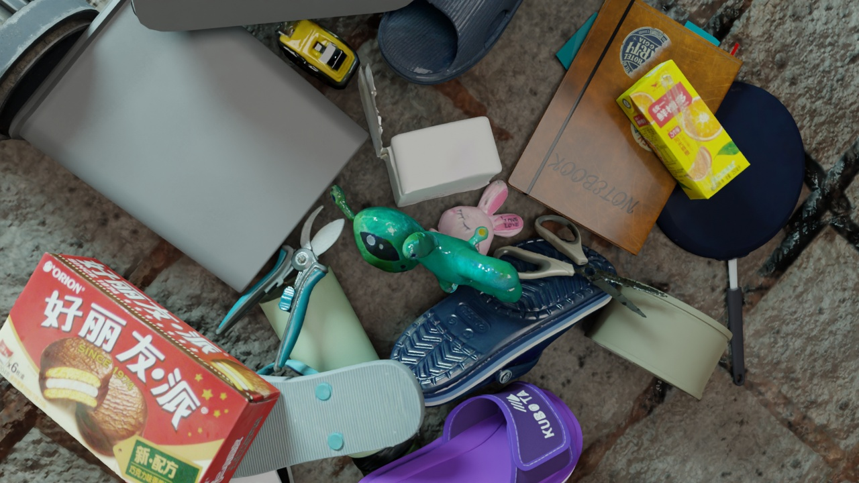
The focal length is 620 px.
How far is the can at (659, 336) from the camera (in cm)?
64.0
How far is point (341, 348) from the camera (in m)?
0.57
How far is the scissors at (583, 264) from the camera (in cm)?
59.9
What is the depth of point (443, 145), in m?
0.53
